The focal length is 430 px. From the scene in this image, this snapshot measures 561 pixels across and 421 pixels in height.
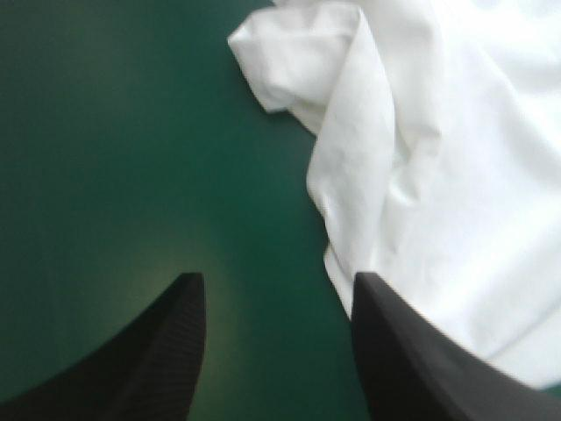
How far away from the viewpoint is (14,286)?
260 millimetres

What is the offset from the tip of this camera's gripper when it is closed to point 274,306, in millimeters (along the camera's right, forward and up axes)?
(-3, 121, -34)

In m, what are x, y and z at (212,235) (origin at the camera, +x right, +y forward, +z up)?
(-0.037, 0.245, -0.026)

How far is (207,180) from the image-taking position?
0.809ft

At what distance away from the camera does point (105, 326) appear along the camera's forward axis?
9.93 inches

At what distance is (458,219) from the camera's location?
0.742ft

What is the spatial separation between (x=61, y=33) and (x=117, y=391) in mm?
252

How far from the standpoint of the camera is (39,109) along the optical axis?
0.857 feet

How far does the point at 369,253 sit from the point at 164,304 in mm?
139

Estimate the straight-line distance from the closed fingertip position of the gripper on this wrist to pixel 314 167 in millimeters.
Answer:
114

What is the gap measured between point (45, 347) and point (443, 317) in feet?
0.734

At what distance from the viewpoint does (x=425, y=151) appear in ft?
0.689

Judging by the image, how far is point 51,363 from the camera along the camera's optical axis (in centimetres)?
25.5

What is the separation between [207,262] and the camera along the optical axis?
245 mm

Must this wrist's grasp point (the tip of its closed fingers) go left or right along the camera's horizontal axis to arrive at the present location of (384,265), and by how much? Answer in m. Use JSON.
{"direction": "right", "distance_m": 0.052}

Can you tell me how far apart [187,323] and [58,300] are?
0.194 meters

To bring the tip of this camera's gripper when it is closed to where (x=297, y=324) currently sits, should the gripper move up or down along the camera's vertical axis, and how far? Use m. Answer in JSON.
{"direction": "down", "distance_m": 0.043}

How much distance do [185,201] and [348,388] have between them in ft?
0.445

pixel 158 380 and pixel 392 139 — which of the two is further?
pixel 392 139

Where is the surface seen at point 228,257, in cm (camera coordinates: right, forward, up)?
(-2.7, 24.4, -3.9)

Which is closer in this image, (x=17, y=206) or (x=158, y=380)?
(x=158, y=380)

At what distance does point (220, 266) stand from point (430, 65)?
0.150 meters

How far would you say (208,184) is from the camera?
24.6cm

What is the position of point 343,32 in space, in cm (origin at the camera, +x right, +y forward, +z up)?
(3.3, 21.6, 7.8)
